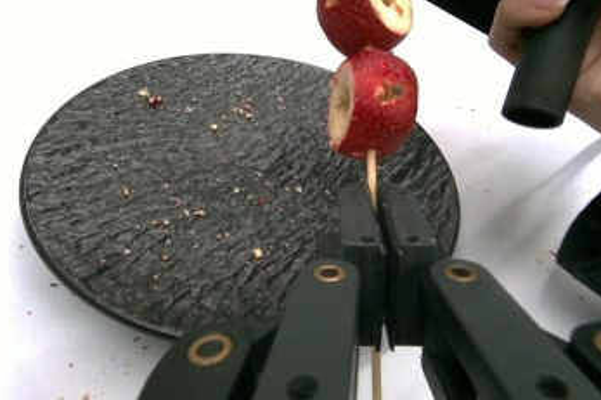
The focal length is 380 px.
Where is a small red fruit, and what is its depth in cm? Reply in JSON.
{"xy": [373, 101], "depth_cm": 9.0}
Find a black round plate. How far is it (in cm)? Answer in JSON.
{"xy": [160, 196], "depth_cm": 17.5}
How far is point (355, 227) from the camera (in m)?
0.084
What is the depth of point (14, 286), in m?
0.144
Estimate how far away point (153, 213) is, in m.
0.166
